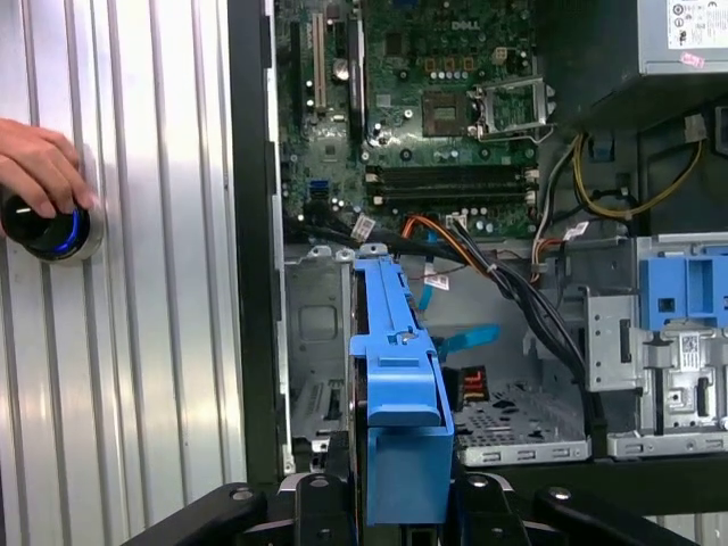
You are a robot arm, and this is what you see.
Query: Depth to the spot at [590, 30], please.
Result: 34.1 centimetres
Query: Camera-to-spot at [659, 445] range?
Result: 28.2 centimetres
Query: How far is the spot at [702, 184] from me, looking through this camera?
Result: 35.8 centimetres
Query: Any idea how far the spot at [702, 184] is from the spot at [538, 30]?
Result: 20.4 centimetres
